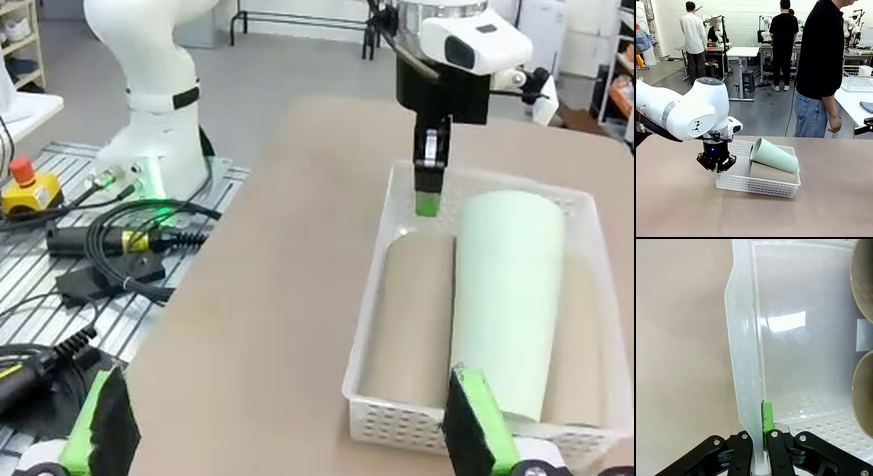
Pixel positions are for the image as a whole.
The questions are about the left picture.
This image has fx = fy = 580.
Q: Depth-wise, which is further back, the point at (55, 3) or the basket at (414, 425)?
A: The point at (55, 3).
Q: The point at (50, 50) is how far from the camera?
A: Roughly 3.7 m.
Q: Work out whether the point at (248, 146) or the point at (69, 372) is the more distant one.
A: The point at (248, 146).
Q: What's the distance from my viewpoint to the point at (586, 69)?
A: Roughly 3.7 m.
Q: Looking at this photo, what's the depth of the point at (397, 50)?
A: Roughly 0.5 m.
